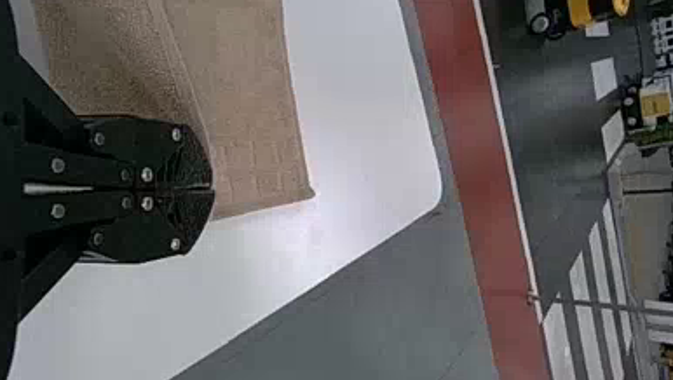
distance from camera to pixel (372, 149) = 490mm
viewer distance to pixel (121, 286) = 282mm
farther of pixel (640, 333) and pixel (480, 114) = Pixel (640, 333)
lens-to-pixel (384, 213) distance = 496mm
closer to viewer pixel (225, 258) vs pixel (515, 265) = Pixel (225, 258)
